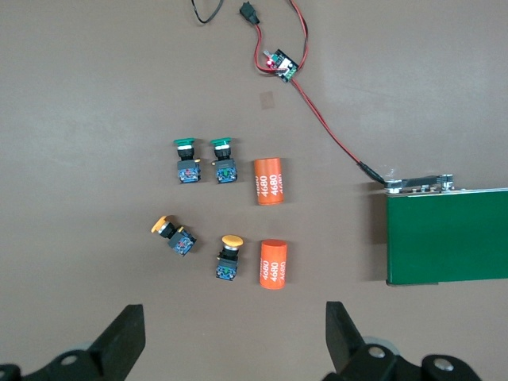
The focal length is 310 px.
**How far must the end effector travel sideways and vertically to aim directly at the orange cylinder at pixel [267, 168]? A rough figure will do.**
right by 28 mm, up by 73 mm

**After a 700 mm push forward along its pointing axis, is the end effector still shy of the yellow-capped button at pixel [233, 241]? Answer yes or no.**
no

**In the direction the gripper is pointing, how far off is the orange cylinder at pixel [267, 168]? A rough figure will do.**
around 370 mm

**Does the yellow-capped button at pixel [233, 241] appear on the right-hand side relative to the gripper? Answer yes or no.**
no

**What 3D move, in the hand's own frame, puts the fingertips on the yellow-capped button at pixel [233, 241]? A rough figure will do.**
left by 32 mm, down by 60 mm, forward by 395 mm

